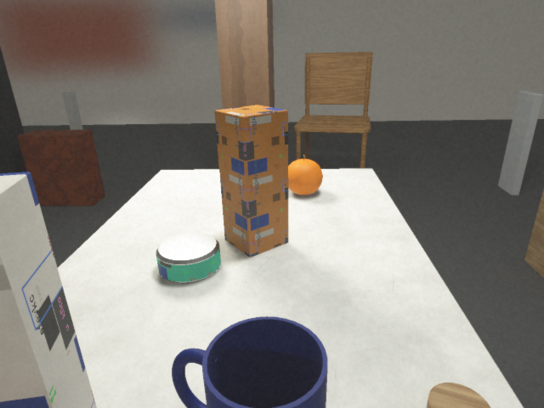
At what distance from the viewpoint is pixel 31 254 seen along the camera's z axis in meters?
0.231

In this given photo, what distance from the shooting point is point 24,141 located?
2221 mm

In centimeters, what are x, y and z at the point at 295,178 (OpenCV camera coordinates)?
(4.5, -5.0, 73.5)

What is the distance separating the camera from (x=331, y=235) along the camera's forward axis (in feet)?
1.996

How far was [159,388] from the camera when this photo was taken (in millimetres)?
341

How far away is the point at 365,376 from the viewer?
34.9 cm

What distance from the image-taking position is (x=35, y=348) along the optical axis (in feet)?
0.741

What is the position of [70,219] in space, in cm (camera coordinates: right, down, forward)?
(-115.9, 9.1, 218.5)

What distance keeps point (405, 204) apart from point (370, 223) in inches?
69.01

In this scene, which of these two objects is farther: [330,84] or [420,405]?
[330,84]

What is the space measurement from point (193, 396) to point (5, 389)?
4.88 inches

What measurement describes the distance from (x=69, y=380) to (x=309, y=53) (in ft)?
7.943

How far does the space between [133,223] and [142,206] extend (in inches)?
2.87

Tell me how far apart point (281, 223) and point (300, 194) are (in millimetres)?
201

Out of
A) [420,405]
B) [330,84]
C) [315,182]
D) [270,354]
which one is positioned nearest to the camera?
[270,354]

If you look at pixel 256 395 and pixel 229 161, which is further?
pixel 229 161

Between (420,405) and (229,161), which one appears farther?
(229,161)

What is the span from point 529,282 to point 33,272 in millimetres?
1768

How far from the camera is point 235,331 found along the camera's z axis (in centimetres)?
27.6

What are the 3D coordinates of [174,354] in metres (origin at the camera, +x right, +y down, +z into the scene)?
(-0.098, 0.150, 0.380)

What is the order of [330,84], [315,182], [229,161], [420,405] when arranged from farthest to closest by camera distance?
[330,84]
[315,182]
[229,161]
[420,405]

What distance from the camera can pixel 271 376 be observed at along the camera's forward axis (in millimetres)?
303

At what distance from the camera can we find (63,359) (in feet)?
0.859
